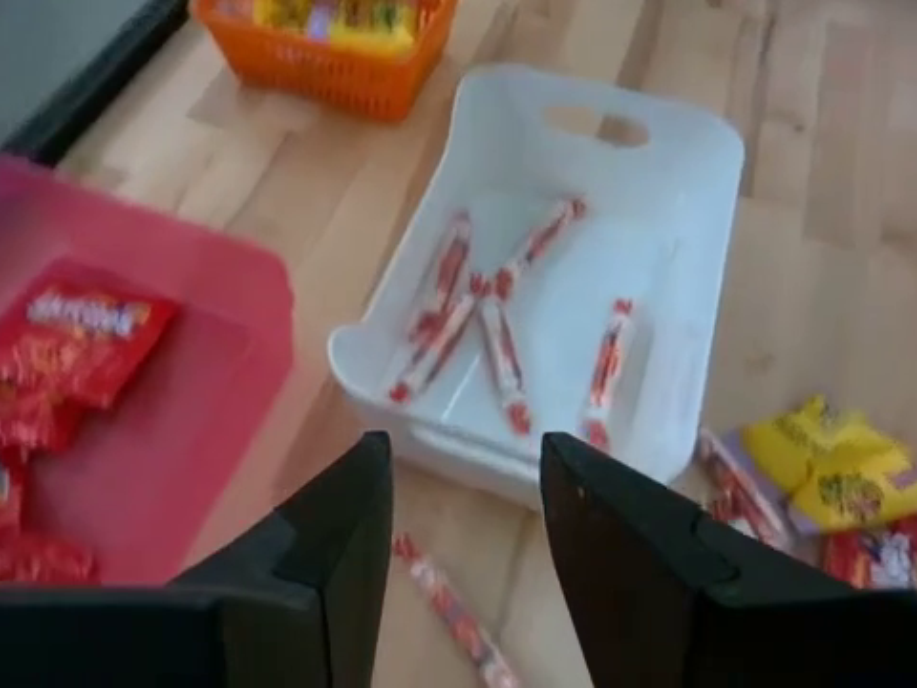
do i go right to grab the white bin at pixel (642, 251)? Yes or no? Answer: yes
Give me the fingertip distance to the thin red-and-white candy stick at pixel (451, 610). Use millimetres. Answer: 173 mm
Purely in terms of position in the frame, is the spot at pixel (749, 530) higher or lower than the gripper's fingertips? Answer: lower
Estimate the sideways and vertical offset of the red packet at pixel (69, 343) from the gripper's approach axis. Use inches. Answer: 7.2 in to the left and 1.9 in down
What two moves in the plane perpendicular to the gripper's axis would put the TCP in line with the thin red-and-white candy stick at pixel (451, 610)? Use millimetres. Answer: 6 mm to the right and 135 mm down
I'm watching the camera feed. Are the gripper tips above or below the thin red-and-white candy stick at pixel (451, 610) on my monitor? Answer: above
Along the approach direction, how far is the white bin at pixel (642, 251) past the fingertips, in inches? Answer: 9.8 in
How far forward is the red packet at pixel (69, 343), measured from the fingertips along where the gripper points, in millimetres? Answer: 196 mm
